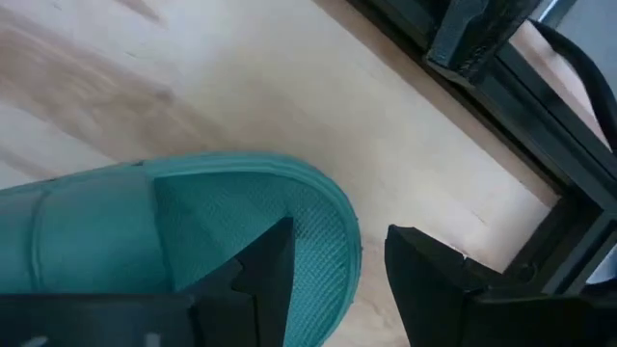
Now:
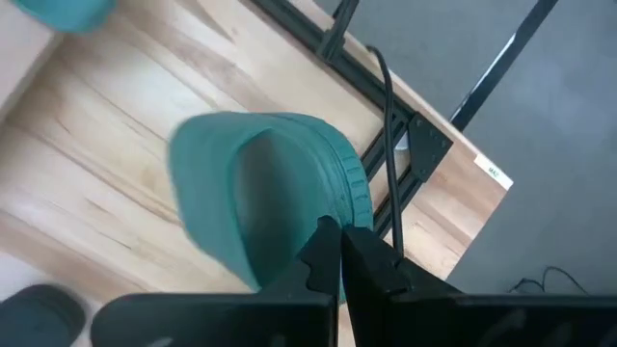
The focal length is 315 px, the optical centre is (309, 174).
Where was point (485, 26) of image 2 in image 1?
out of view
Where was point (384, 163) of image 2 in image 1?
hidden
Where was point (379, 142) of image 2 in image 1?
[548, 269]
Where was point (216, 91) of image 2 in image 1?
hidden
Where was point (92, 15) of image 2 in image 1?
out of view
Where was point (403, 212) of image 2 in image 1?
out of view
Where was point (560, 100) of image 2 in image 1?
out of view
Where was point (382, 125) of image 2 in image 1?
[546, 220]
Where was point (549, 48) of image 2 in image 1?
out of view
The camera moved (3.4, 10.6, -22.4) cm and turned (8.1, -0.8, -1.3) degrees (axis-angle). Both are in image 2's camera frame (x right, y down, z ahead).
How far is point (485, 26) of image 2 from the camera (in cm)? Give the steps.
In image 1: out of view, so can't triangulate
Depth by eye ≈ 123.5 cm
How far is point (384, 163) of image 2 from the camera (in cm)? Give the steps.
In image 1: hidden, so can't triangulate
Depth by eye ≈ 36.5 cm
